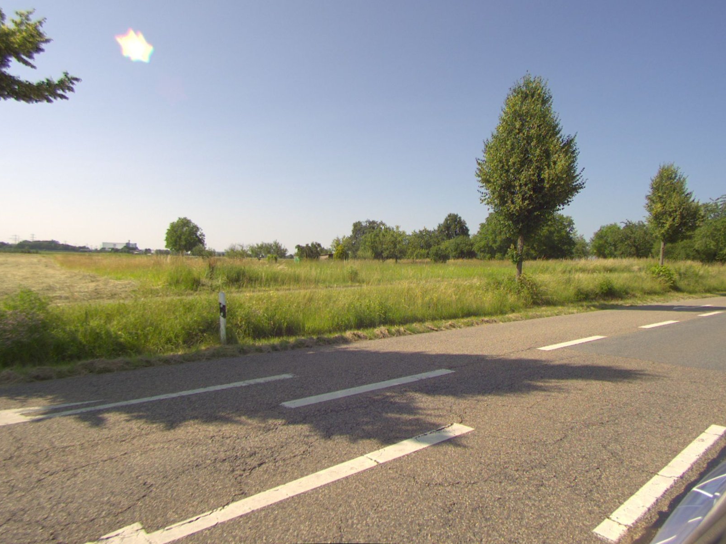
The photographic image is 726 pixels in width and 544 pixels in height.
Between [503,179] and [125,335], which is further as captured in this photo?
[503,179]

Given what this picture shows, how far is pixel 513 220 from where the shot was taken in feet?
66.6

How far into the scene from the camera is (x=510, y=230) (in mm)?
20885

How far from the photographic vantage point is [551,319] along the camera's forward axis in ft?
48.4

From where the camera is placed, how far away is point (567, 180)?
61.1ft

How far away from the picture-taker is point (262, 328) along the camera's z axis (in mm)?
10921

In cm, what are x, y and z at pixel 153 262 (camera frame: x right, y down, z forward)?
(-775, -34, 1633)

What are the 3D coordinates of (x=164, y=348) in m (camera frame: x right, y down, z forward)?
(-4.02, 1.49, 8.96)

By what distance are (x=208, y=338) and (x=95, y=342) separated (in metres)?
2.06

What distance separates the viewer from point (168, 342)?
367 inches

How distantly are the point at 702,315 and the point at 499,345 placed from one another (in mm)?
11417

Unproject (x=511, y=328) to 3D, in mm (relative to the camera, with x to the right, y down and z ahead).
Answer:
(3959, 1457, 12248)

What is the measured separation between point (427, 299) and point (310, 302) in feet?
14.8

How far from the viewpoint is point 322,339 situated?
9536 millimetres

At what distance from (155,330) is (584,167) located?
18197 mm

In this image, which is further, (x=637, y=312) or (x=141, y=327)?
(x=637, y=312)

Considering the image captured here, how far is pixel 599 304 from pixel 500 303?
594cm

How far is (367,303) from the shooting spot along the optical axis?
13684mm

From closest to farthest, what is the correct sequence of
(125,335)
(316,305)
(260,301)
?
(125,335), (260,301), (316,305)

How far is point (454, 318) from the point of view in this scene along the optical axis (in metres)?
13.7

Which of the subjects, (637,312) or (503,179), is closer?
(637,312)

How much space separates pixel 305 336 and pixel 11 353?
5871mm

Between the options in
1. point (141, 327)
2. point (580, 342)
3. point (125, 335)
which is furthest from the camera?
point (580, 342)
